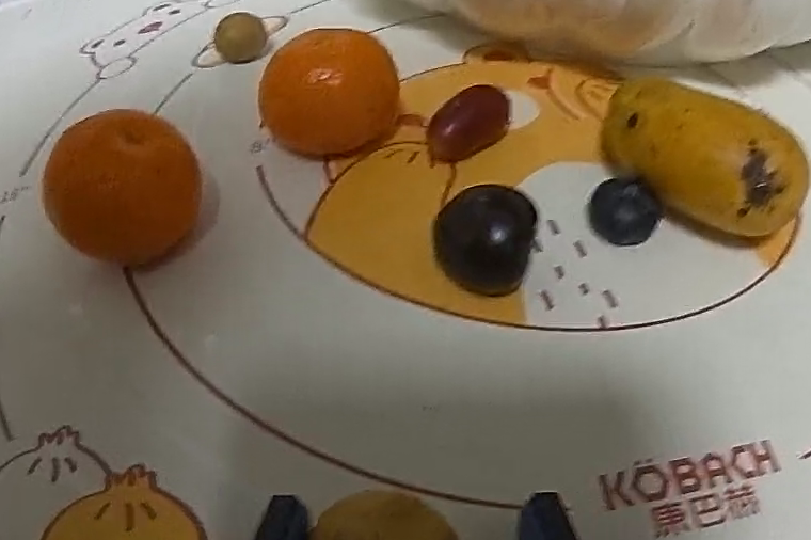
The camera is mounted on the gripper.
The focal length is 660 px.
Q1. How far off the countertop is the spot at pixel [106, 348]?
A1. It's 0.0 cm up.

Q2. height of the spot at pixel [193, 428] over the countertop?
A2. Its height is 0.0 cm.

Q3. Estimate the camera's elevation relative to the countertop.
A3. The camera is at 12.8 cm.

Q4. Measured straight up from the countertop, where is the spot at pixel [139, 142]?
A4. It's 3.6 cm up.

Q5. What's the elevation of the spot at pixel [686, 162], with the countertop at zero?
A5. Its height is 2.7 cm.

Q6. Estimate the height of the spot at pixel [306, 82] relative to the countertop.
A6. It's 2.9 cm up.

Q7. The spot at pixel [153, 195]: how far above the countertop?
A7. It's 2.7 cm up.

